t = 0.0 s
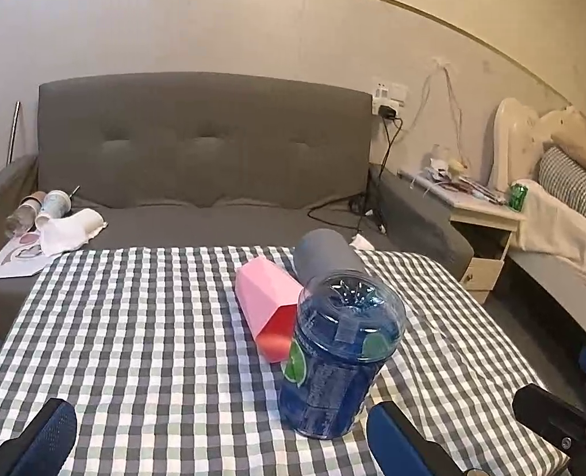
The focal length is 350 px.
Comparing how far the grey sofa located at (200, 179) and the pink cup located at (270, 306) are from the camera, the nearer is the pink cup.
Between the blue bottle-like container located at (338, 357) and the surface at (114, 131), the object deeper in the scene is the surface at (114, 131).
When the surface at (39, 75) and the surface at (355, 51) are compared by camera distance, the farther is the surface at (355, 51).
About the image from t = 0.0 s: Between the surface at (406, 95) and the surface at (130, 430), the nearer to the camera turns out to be the surface at (130, 430).
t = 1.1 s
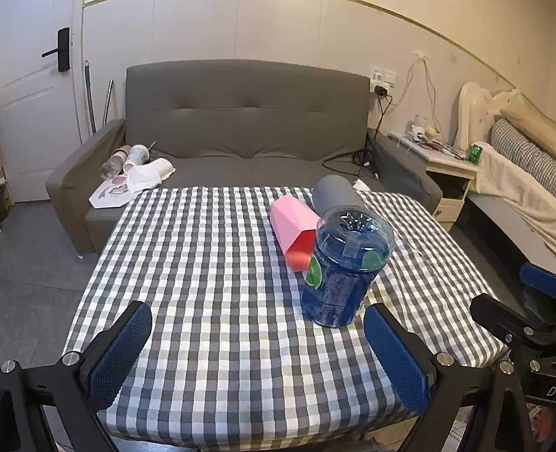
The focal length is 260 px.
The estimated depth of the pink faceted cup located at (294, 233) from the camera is 29 centimeters.
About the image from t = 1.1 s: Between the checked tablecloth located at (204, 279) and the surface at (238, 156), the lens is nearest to the checked tablecloth located at (204, 279).
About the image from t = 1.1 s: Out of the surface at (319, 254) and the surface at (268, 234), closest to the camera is the surface at (319, 254).
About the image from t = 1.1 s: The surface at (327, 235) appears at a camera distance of 21 centimeters.
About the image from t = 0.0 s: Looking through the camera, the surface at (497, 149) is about 145 centimeters away.
